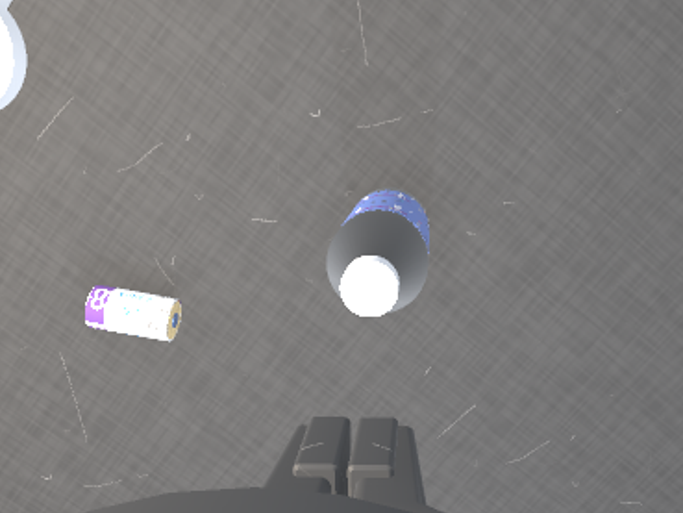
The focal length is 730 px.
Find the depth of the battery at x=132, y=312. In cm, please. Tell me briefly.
I'd estimate 56.1 cm.
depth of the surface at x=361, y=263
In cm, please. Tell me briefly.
Approximately 37.3 cm.
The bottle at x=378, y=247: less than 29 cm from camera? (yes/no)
No.
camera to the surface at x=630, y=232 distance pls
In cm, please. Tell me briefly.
Maybe 53.4 cm.
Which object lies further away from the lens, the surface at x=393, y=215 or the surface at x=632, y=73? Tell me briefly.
Farther: the surface at x=632, y=73
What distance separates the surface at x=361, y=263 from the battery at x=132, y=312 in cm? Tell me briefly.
The distance is about 25.2 cm.
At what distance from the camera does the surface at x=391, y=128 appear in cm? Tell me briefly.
Estimated at 54.1 cm.
